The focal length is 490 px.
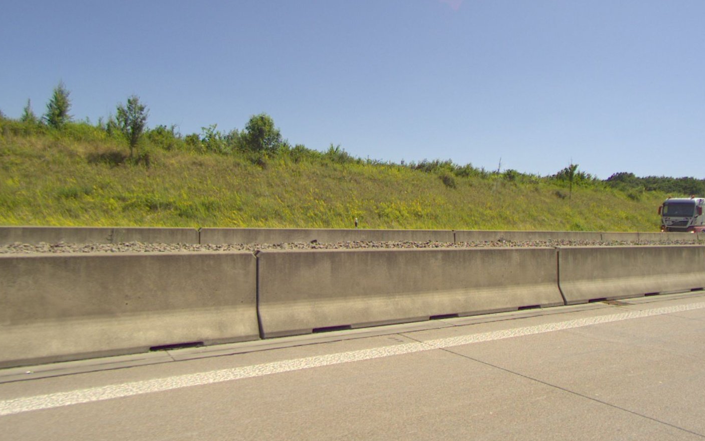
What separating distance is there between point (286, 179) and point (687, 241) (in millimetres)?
25609

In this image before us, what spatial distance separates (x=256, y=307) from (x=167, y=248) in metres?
1.71

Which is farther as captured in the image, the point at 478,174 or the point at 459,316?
the point at 478,174

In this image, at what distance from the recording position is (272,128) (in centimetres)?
3983

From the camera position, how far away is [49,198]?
24.9 m

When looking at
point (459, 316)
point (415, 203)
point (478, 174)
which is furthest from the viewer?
point (478, 174)

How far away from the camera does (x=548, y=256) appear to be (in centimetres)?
933

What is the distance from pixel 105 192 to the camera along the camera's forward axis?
2649 centimetres

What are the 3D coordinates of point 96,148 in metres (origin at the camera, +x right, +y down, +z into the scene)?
(-16.12, -4.35, 30.00)

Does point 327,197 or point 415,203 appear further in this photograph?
point 415,203

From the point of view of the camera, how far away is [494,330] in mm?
6733

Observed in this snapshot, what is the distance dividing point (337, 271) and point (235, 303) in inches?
59.5

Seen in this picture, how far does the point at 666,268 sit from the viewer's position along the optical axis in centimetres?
1174

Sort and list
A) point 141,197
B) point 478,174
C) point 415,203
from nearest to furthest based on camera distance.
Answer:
point 141,197 < point 415,203 < point 478,174

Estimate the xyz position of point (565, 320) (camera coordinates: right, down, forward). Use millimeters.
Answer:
(3168, 1432, 7633)

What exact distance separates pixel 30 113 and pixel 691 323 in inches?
1464

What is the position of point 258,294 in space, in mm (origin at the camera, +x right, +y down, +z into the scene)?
(-1172, 885, 6079)

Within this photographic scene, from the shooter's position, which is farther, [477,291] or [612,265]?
[612,265]

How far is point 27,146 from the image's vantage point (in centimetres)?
2749

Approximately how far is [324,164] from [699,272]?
99.4 ft

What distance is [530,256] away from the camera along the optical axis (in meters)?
9.02

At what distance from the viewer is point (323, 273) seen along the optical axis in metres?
6.56

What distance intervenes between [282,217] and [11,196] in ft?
48.4
